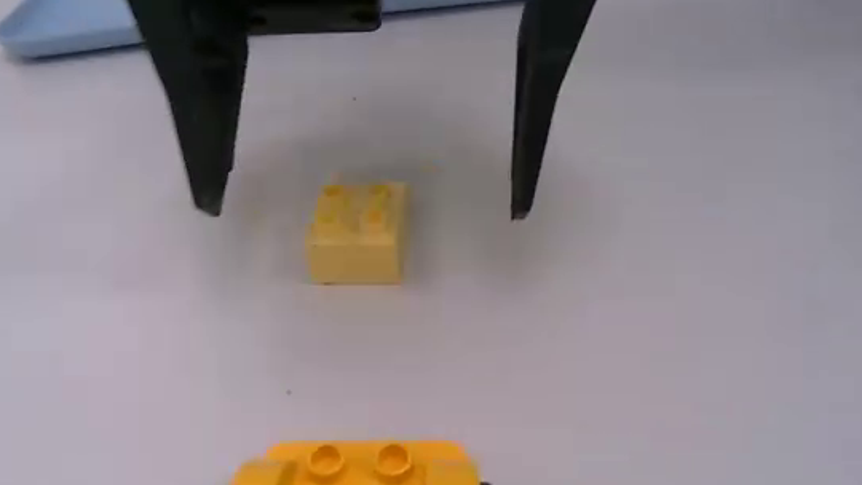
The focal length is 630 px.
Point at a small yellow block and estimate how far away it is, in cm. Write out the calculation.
Location: (356, 230)
Endpoints: (356, 185), (356, 283)
Apparent size = 283 - 185 = 98 px
True size ~ 3.6 cm
Distance = focal length * true size / apparent size = 630 * 3.6 / 98 = 23.1 cm
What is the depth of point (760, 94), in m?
0.282
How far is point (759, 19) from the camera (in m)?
0.332
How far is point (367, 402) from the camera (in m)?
0.187
